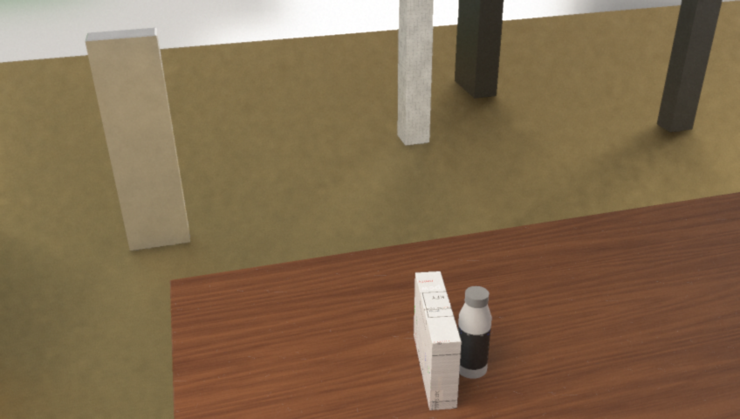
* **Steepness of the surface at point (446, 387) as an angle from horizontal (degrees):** 90°
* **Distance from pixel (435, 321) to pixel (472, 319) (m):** 0.055 m
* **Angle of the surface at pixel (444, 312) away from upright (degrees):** 90°
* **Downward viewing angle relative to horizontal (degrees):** 29°
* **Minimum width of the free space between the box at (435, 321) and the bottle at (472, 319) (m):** 0.013 m
